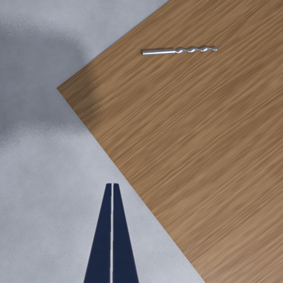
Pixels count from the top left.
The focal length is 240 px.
Along the tool's pointing axis, how far past the tip is the drill bit? Use millimetres.
Answer:
132 millimetres
How far left/right must the TCP travel to sit in line with the drill bit? Use millimetres.
Answer:
54 millimetres to the right
